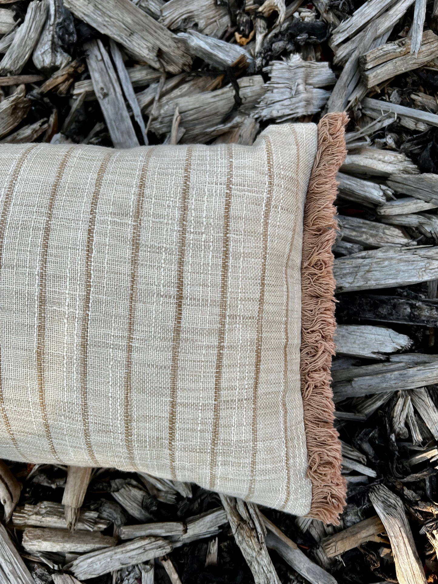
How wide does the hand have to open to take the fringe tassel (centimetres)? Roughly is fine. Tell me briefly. Maybe 2 centimetres.
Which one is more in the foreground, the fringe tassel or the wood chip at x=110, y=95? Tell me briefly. The fringe tassel, I think.
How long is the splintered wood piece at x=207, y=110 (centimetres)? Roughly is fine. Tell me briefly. Around 10 centimetres long.
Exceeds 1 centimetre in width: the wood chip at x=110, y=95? Yes
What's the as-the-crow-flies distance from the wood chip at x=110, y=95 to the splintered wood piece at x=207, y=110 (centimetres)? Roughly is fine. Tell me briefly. That's roughly 9 centimetres.
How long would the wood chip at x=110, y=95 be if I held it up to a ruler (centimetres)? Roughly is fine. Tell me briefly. 10 centimetres end to end.
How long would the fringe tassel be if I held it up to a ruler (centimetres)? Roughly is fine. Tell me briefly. Maybe 29 centimetres.
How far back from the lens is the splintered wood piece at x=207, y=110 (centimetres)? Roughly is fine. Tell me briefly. Estimated at 42 centimetres.
